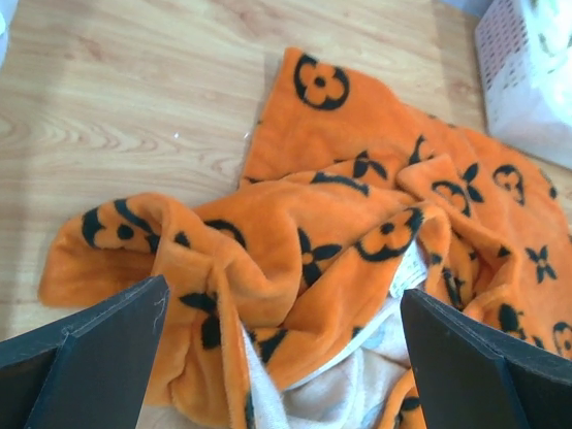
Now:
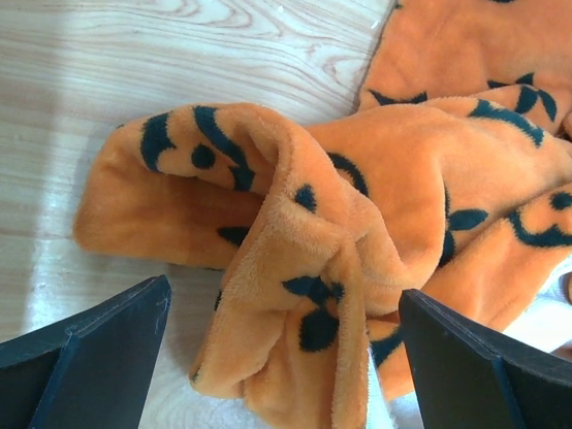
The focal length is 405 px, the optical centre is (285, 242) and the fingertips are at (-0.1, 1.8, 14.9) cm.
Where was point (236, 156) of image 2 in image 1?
[144, 226]
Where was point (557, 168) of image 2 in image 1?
[386, 209]
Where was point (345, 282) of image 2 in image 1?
[217, 289]
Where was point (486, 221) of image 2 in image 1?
[341, 251]
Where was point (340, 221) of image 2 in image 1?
[208, 251]
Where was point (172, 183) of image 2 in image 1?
[107, 254]
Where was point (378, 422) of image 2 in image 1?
[262, 389]
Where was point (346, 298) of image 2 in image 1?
[219, 299]
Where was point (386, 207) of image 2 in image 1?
[258, 249]
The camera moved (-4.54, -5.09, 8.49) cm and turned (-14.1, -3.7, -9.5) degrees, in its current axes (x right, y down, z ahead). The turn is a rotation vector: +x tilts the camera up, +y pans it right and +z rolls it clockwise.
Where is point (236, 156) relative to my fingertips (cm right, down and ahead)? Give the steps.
Match in image 1: (144, 226)
Lens distortion: small
Corrected for the turn = (144, 226) rotated by (14.1, 3.7, 9.5) degrees = (180, 103)
Parallax in x = 180 - 236 = -56 px
Pixels from centre = 180 - 285 = -105 px
Depth = (focal length * move right - pixels from centre * move ahead) / parallax = (405 * (-4.54) - (-105) * 8.49) / (-56) = (-1838.7 - (-891.45)) / (-56) = -947.25 / (-56) = 16.9 cm
Right of the camera = (x - centre x) * depth / focal length = (236 - 285) * 16.9 / 405 = -2.0 cm
Down from the camera = (y - centre y) * depth / focal length = (156 - 242) * 16.9 / 405 = -3.6 cm
Offset = (right, down, depth) - fingertips = (-2.0, -3.6, 16.9) - (-0.1, 1.8, 14.9) = (-1.9, -5.4, 2.0) cm
Between the fingers? no
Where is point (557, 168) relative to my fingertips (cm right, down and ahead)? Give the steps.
Match in image 1: (386, 209)
Lens distortion: small
Corrected for the turn = (386, 209) rotated by (14.1, 3.7, 9.5) degrees = (433, 124)
Parallax in x = 433 - 557 = -124 px
Pixels from centre = 433 - 285 = 148 px
Depth = (focal length * move right - pixels from centre * move ahead) / parallax = (405 * (-4.54) - 148 * 8.49) / (-124) = (-1838.7 - 1256.52) / (-124) = -3095.22 / (-124) = 25.0 cm
Right of the camera: about 17.1 cm
Down from the camera: about -4.7 cm
Offset = (right, down, depth) - fingertips = (17.1, -4.7, 25.0) - (-0.1, 1.8, 14.9) = (17.2, -6.5, 10.1) cm
Between the fingers? no
